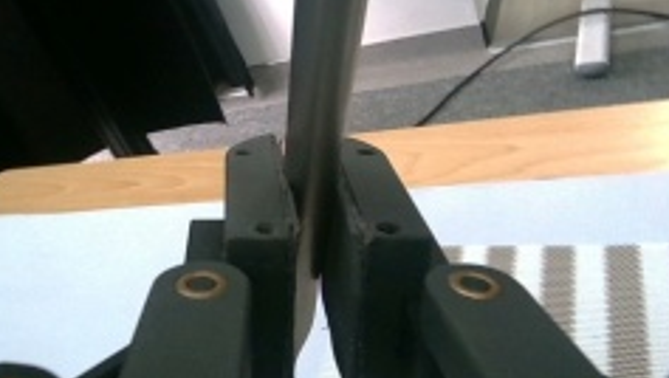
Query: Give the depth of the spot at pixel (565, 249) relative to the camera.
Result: 27.1 centimeters
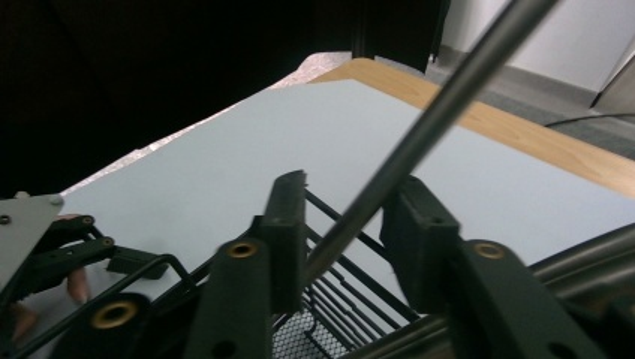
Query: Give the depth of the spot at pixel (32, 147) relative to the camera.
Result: 92.0 centimeters
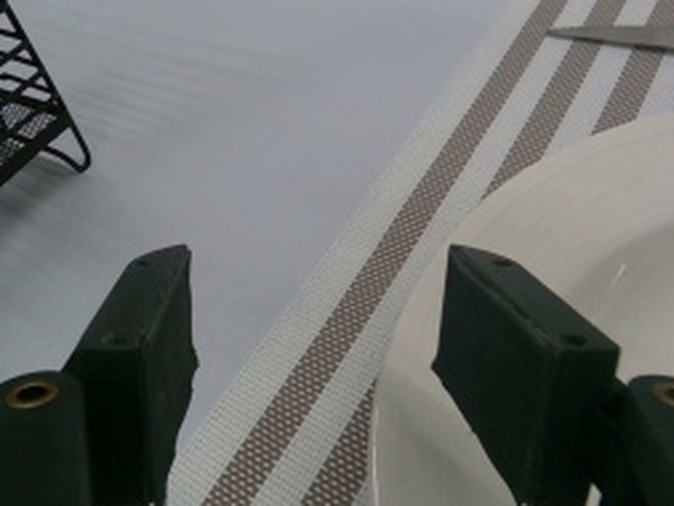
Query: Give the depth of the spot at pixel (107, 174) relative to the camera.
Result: 24.5 centimeters
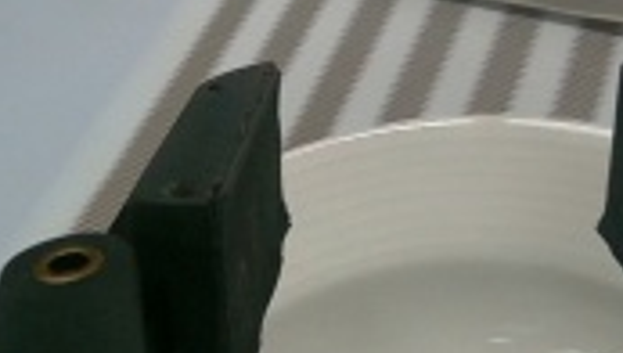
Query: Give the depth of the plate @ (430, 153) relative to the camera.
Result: 17.0 centimeters
